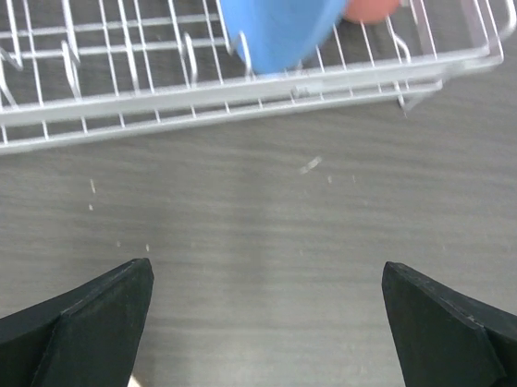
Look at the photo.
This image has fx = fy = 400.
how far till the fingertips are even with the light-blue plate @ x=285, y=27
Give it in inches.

About 6.0 in

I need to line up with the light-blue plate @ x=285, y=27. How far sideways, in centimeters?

1.1 cm to the right

